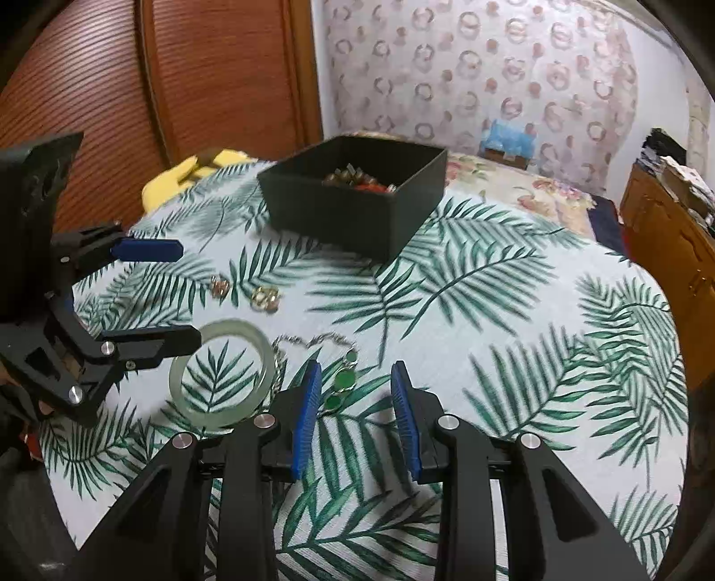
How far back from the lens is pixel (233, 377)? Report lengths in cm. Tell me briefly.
It's 14.5 cm away.
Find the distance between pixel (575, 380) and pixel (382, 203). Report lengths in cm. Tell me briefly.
Straight line: 16.5 cm.
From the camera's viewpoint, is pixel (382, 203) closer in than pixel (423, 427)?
No
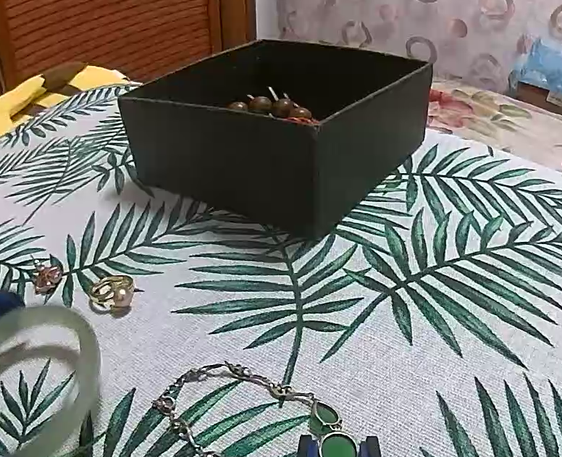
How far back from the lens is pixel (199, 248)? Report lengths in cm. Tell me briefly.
It's 20.3 cm away.
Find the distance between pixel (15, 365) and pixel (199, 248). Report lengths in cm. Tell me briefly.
Straight line: 9.7 cm.
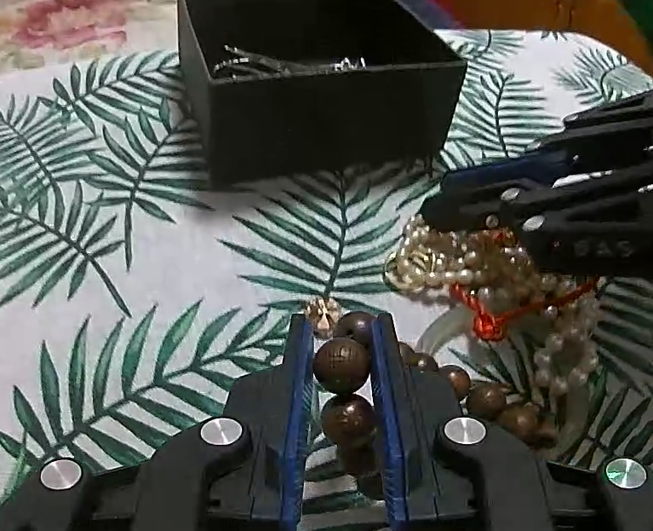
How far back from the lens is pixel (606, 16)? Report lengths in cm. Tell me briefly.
It's 119.0 cm away.
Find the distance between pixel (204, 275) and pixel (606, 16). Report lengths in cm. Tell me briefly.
Straight line: 145.7 cm.
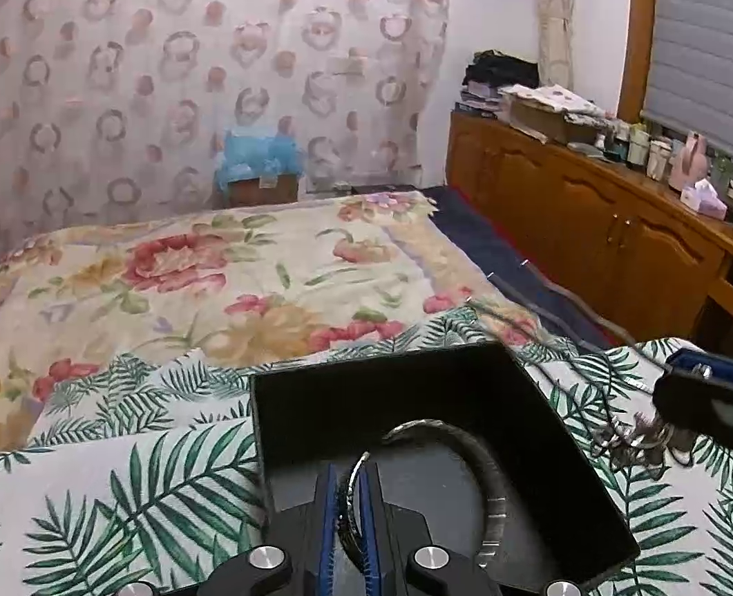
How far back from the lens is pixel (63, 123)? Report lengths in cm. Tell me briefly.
It's 138.5 cm away.
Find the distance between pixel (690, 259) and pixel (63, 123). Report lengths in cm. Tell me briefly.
Straight line: 236.1 cm.
